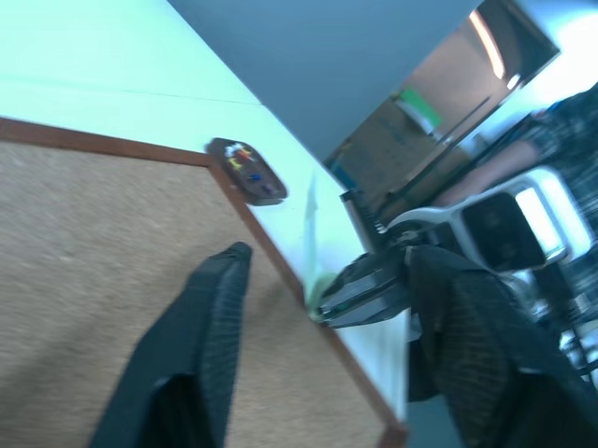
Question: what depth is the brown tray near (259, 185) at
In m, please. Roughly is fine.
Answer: Roughly 0.40 m

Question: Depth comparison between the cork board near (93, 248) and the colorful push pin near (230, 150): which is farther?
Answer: The colorful push pin

